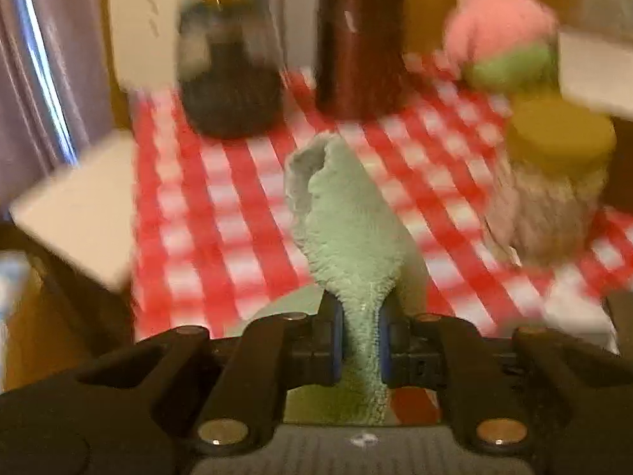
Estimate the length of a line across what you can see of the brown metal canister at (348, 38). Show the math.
True size ≈ 9.9 cm
Endpoints: (318, 38), (403, 39)
Apparent size = √((403 - 318)² + (39 - 38)²) = 85 px
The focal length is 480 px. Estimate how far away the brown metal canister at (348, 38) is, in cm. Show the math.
Depth = focal length · true size / apparent size = 480 · 9.9 / 85 = 55.9 cm
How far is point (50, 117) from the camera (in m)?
1.339
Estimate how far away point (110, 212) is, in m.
0.914
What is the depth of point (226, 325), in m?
0.353
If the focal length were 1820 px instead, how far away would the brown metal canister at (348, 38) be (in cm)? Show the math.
Depth = focal length · true size / apparent size = 1820 · 9.9 / 85 = 212.0 cm
